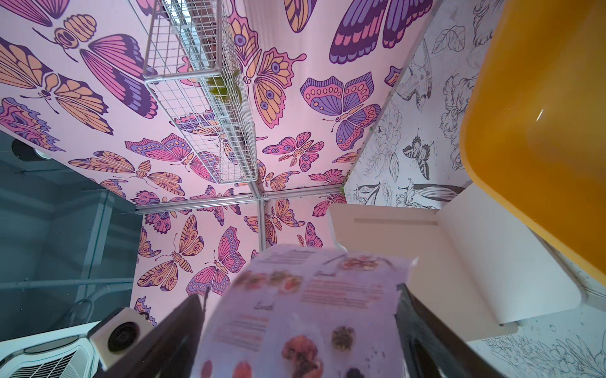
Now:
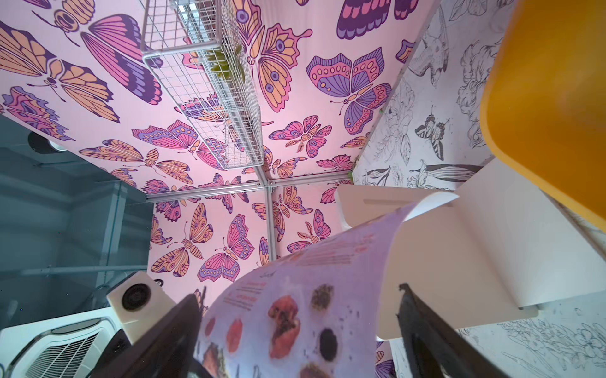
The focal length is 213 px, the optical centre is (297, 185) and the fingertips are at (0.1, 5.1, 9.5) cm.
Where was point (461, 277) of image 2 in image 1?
[447, 294]
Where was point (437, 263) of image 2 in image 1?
[424, 280]
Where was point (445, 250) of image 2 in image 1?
[431, 267]
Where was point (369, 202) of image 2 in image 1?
[360, 221]
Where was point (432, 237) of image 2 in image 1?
[419, 255]
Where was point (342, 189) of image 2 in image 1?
[335, 208]
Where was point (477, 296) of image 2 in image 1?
[462, 313]
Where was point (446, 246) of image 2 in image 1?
[432, 263]
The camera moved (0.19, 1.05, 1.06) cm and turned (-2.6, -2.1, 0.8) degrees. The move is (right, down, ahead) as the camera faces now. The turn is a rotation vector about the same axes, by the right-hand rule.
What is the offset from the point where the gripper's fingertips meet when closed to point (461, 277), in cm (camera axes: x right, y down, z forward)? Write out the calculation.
In image 1: (447, 294)
Lens distortion: small
With the camera's turn undone = (447, 294) rotated by (2.6, 2.1, -0.8) degrees = (457, 283)
Disparity in y = 283 − 277 = 6 px, too small to triangulate
Depth ≈ 25.4 cm
Right of the camera ≈ 19.6 cm
Down from the camera ≈ 10.3 cm
Offset = (right, down, depth) − fingertips = (19.6, 10.3, 25.4) − (0.1, 5.1, 9.5) = (19.5, 5.2, 15.9) cm
Would closing now pinch that exact spot? no
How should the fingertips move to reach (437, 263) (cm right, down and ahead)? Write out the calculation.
In image 1: (424, 280)
Lens distortion: small
With the camera's turn undone = (424, 280) rotated by (2.6, 2.1, -0.8) degrees = (434, 269)
Disparity in y = 269 − 263 = 6 px, too small to triangulate
Depth ≈ 25.8 cm
Right of the camera ≈ 17.0 cm
Down from the camera ≈ 8.9 cm
Offset = (right, down, depth) − fingertips = (17.0, 8.9, 25.8) − (0.1, 5.1, 9.5) = (16.9, 3.8, 16.3) cm
Would closing now pinch that exact spot? no
